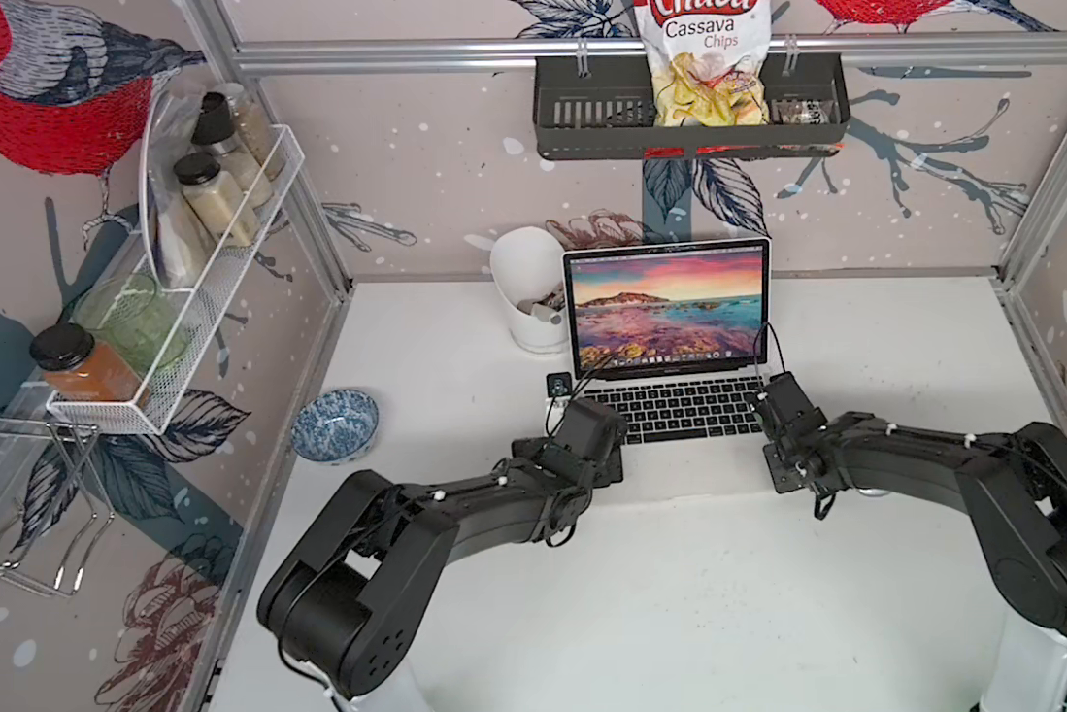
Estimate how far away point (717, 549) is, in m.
0.921
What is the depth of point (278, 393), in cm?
114.0
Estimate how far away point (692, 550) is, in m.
0.924
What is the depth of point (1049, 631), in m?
0.515
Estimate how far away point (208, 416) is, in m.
0.932
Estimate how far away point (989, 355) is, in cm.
112.9
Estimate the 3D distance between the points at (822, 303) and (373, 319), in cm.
76.5
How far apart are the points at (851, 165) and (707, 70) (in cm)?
38.5
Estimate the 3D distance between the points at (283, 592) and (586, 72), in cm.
72.2
